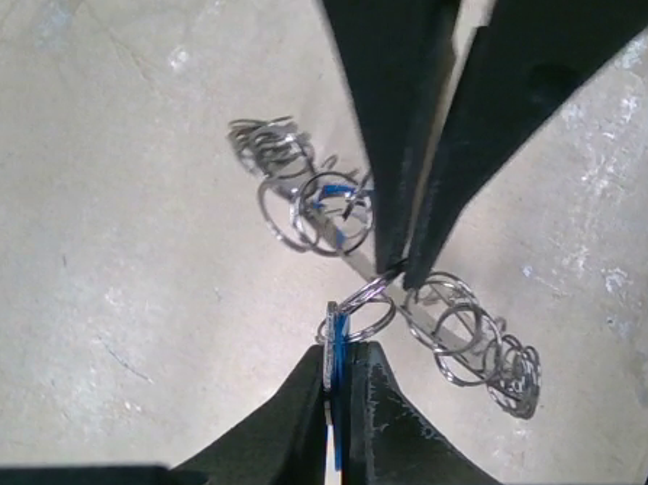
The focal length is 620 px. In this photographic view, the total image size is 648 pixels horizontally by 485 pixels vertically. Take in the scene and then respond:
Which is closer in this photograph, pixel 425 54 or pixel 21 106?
pixel 425 54

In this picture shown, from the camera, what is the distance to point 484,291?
30.5 cm

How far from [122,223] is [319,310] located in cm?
10.6

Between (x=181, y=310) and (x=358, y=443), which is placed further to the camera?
(x=181, y=310)

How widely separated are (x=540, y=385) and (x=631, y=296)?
0.07 metres

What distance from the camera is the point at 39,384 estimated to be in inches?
12.67

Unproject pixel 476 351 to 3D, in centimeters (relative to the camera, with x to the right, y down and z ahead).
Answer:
(7.7, 5.5, 30.7)

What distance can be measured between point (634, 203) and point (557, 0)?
0.862 feet

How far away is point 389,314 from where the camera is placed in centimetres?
30.0

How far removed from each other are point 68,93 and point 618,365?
11.98 inches

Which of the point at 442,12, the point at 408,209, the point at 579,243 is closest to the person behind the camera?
the point at 442,12

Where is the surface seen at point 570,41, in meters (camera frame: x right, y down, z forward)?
(0.031, -0.025, 0.076)

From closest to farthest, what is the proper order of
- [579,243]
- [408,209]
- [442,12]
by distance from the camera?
[442,12] → [408,209] → [579,243]

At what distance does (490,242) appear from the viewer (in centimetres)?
30.4

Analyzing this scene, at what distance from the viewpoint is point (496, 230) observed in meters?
0.30

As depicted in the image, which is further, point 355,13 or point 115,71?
point 115,71

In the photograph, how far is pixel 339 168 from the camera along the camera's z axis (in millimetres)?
307

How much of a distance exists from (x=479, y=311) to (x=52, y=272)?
0.694ft

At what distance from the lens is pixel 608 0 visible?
6.6 centimetres

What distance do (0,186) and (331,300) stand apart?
0.561ft

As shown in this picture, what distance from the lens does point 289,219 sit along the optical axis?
310mm

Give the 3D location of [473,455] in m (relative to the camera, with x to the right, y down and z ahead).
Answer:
(0.076, 0.109, 0.310)

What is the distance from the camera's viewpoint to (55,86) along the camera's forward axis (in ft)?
1.03
